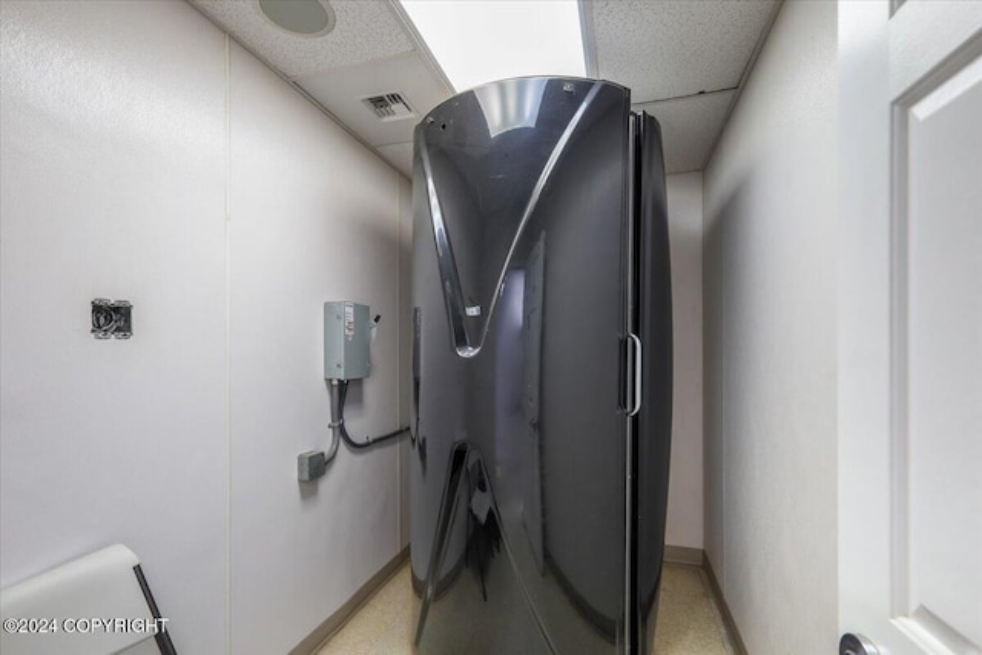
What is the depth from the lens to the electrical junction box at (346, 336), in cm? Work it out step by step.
Edges: (349, 301), (349, 380)
True size parallel to the image plane: about 36.7 cm
Apparent size = 380 - 301 = 79 px
Focal length: about 410 px
Depth = focal length * true size / apparent size = 410 * 36.7 / 79 = 190.5 cm
